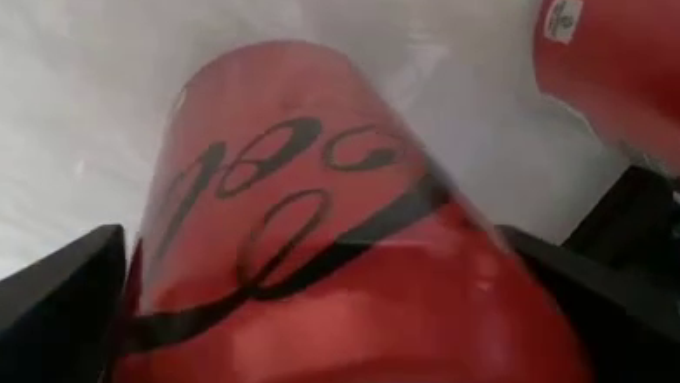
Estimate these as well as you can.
Quick one: depth of the red soda can near (x=336, y=260), in inches? Digits only. -> 2.6
Along the viewing direction, how far away is the point at (x=386, y=281), in inches? Digits only. -> 2.6
does the point at (x=235, y=6) exceed 10 inches in distance from the camera -> no
Say the depth of the point at (x=494, y=79). Measure in inches. Digits only. -> 6.8
I need to know: is the point at (x=362, y=40) over 20 inches from the camera? -> no
